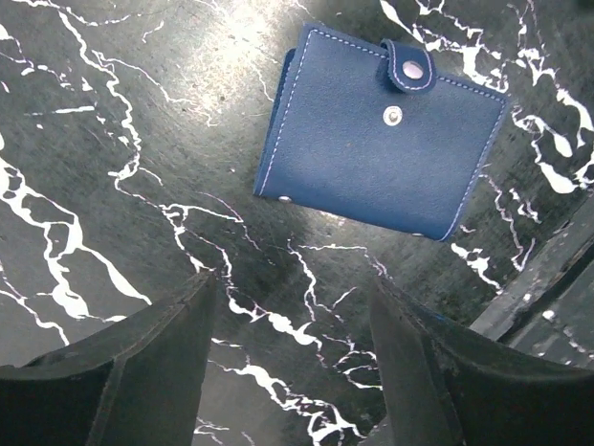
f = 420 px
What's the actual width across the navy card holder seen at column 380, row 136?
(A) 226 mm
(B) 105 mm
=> (B)
